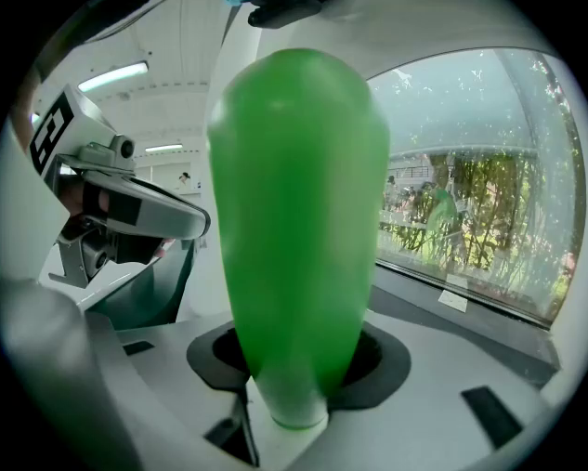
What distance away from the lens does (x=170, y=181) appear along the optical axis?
411.1 centimetres

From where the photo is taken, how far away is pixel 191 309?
0.184 metres

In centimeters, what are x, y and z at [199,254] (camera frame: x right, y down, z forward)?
(-35.3, 6.9, 46.4)

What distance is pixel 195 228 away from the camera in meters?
0.097

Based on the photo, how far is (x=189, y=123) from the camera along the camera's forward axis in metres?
2.658

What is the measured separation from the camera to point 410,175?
10.84 inches

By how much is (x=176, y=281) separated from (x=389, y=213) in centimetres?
55.6

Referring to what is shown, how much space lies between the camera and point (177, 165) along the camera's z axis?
426.6 centimetres

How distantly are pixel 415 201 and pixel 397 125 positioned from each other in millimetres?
212

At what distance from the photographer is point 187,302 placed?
0.201 meters

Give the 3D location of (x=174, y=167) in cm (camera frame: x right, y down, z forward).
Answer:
(-467.6, -264.5, 419.4)

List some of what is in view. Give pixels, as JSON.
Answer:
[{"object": "bottle", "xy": [297, 212]}]

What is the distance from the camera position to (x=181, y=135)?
2.985m

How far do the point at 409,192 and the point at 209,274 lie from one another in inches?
21.32

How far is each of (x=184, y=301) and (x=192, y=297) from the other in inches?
0.68
